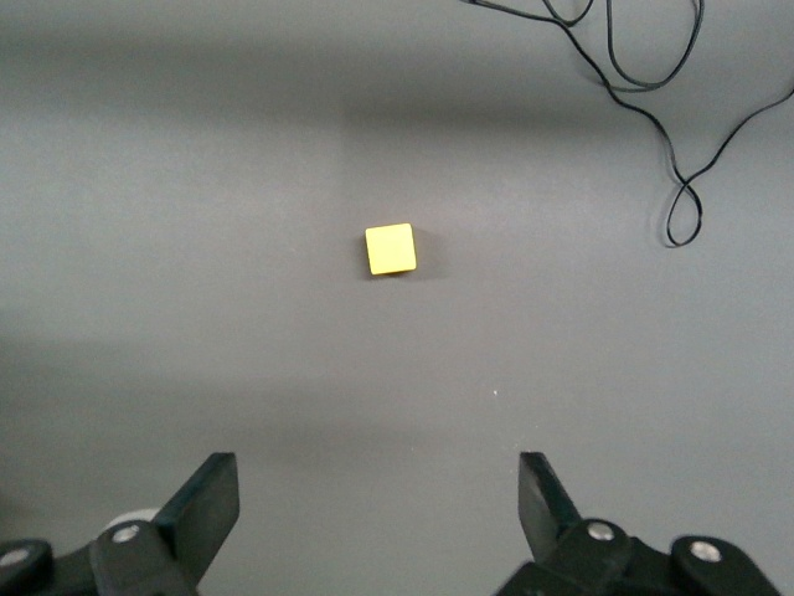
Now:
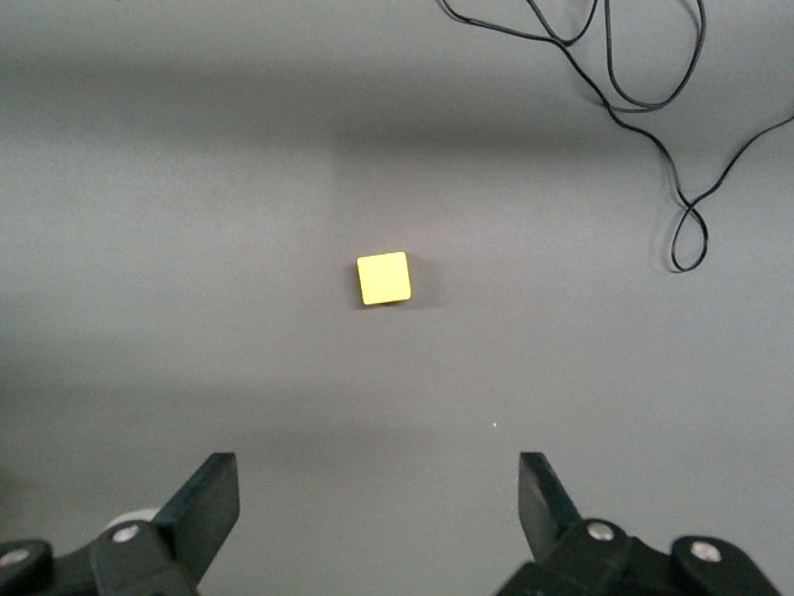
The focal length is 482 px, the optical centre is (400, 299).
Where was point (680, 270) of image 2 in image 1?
[675, 244]
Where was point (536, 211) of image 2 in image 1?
[537, 187]
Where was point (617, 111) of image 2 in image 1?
[616, 90]
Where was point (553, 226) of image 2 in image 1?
[554, 201]
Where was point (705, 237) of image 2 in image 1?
[699, 213]
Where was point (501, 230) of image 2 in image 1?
[504, 205]
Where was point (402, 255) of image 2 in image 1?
[408, 226]
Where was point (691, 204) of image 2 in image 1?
[686, 181]
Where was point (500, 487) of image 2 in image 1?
[500, 452]
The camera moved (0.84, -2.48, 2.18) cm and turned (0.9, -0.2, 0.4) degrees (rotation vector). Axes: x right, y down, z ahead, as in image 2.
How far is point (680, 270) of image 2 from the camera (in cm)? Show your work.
Match in image 1: (675, 244)
Lens distortion: small
Without the rotation = (675, 244) rotated by (-0.9, 0.2, -0.4) degrees = (676, 250)
Shift in y = 250 - 270 = -20 px
Pixels from centre = 250 - 299 = -49 px
Depth = (focal length * move down - pixels from centre * move ahead) / shift = (482 * (-2.48) - (-49) * 2.18) / (-20) = (-1195.36 - (-106.82)) / (-20) = -1088.54 / (-20) = 54.4 cm
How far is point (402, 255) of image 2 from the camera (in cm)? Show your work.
Match in image 1: (408, 226)
Lens distortion: small
Without the rotation = (408, 226) rotated by (-0.9, 0.2, -0.4) degrees = (409, 234)
Shift in y = 234 - 255 = -21 px
Pixels from centre = 234 - 299 = -65 px
Depth = (focal length * move down - pixels from centre * move ahead) / shift = (482 * (-2.48) - (-65) * 2.18) / (-21) = (-1195.36 - (-141.7)) / (-21) = -1053.66 / (-21) = 50.2 cm
